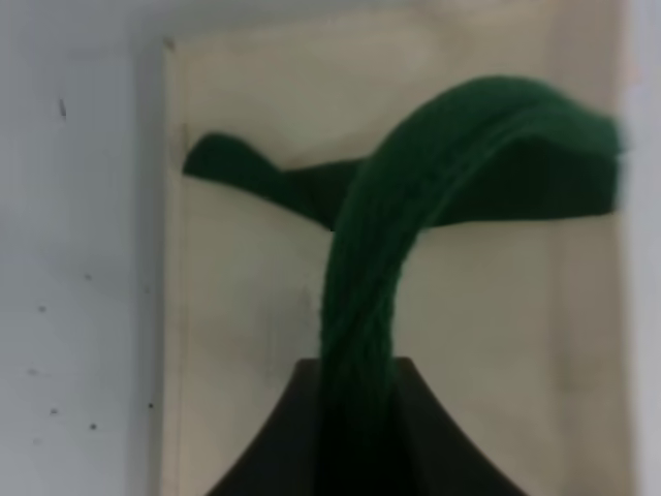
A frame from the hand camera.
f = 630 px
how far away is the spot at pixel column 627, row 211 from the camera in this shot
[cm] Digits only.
39.2
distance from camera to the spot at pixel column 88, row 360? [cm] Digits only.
37.8
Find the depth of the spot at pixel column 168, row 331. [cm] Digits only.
38.1
